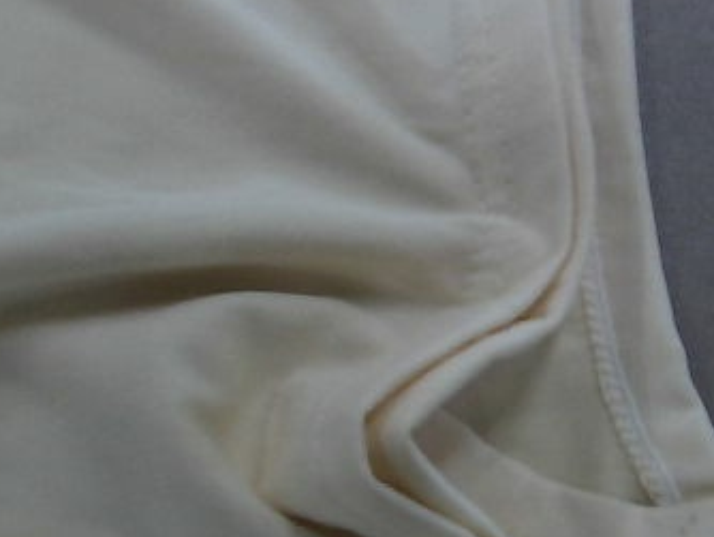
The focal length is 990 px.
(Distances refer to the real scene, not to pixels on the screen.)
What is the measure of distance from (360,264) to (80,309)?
5.1 cm

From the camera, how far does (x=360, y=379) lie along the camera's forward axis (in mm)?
177

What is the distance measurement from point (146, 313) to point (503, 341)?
2.53 inches

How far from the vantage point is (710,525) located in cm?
15.8

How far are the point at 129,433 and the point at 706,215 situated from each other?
0.114 meters

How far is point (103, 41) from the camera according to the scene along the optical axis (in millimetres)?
207

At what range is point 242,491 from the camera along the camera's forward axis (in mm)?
171

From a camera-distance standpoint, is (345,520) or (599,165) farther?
(599,165)

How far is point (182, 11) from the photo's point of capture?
210 millimetres

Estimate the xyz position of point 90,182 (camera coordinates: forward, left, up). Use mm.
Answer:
(192, 50, 16)

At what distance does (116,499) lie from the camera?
0.172 m

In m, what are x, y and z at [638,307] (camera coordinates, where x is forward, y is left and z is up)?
(0.178, -0.052, -0.007)

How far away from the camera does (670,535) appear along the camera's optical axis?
158 mm

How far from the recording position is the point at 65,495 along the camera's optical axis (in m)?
0.173

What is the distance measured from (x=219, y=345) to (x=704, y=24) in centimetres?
11.9

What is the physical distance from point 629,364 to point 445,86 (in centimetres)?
6.6

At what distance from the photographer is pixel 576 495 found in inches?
6.52

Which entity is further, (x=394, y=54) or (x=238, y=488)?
(x=394, y=54)

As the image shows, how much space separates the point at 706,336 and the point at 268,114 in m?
0.095

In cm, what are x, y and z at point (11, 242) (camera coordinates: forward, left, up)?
(18.7, 6.3, 0.5)
